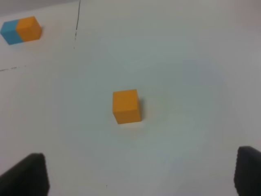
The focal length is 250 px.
Please work out how wide the orange cube at x=127, y=106 is.
=> around 1.4 inches
please estimate depth for the orange cube at x=127, y=106
=> around 13.0 inches
